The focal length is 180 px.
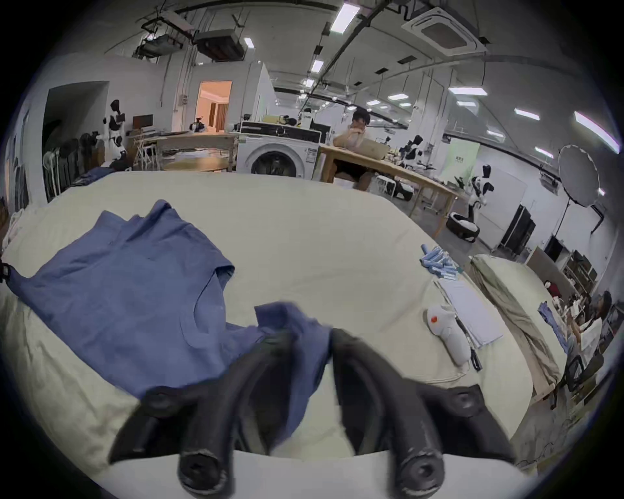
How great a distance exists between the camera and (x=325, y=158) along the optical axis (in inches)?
52.26

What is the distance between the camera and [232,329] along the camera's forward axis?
20.7 centimetres

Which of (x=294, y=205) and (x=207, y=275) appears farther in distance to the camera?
(x=294, y=205)

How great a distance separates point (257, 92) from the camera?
4.313 meters

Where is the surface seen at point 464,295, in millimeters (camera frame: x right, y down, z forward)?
(395, 118, 363)

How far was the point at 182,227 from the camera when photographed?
0.318 metres

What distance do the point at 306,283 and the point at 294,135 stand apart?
1.212 metres

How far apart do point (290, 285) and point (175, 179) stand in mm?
763

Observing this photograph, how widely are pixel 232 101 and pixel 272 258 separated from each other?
6437 mm

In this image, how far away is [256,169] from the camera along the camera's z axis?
4.200ft

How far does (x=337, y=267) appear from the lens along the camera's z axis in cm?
36.4

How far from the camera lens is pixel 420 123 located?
14.818 ft

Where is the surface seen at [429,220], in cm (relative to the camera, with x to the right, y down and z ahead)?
(231.2, -58.3, 314.8)

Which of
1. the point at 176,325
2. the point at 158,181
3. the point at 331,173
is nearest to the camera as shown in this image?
the point at 176,325

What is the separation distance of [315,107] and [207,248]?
8.353 metres

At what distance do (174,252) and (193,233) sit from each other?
0.053 meters

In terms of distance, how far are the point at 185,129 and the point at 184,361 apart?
6965 mm

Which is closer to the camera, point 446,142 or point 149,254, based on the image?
point 149,254

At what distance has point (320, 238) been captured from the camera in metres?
0.448

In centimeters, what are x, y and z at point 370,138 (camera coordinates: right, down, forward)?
(68.9, -132.2, 186.7)

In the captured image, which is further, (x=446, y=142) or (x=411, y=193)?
(x=446, y=142)

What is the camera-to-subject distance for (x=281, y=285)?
29.3cm

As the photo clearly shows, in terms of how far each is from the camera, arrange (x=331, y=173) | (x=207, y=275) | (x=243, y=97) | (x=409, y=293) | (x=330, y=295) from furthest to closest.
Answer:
(x=243, y=97) → (x=331, y=173) → (x=409, y=293) → (x=330, y=295) → (x=207, y=275)
